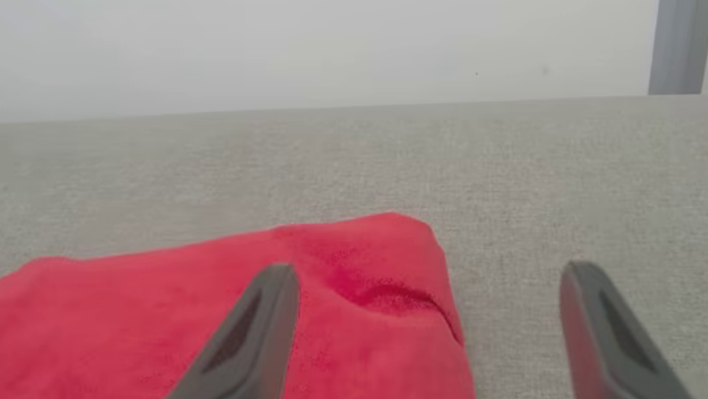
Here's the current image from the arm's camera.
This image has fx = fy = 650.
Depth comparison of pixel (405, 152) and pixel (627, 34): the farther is pixel (627, 34).
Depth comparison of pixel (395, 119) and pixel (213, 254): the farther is pixel (395, 119).
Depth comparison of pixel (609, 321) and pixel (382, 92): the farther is pixel (382, 92).
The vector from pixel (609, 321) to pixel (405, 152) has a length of thirty centimetres.
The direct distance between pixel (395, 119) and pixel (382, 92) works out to twenty-five centimetres.
